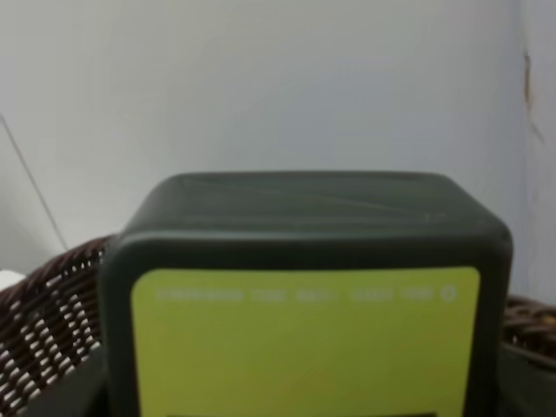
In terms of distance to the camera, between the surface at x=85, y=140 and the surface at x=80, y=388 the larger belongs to the surface at x=85, y=140.
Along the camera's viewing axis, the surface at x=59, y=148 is 54.5 cm out.
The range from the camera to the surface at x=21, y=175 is 56.8 cm.
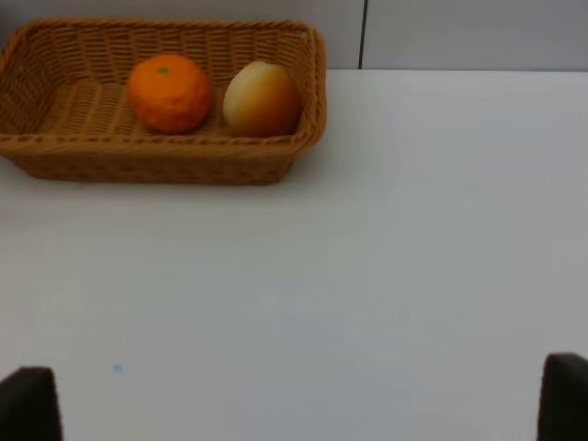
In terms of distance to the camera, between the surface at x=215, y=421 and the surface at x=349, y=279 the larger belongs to the surface at x=349, y=279.
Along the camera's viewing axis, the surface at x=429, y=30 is 66.3 cm out.
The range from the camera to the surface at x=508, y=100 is 65.5 cm.
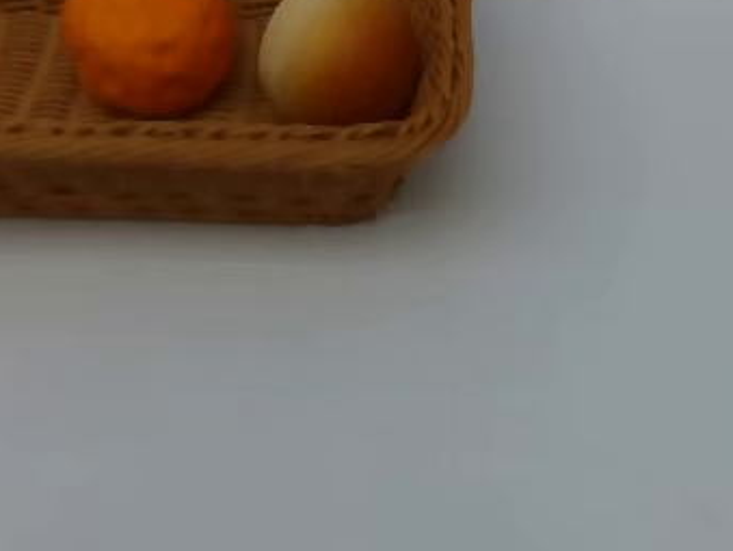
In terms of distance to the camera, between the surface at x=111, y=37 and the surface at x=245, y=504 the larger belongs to the surface at x=111, y=37.
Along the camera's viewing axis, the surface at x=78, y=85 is 61.4 cm out.
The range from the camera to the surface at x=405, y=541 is 44.4 cm.
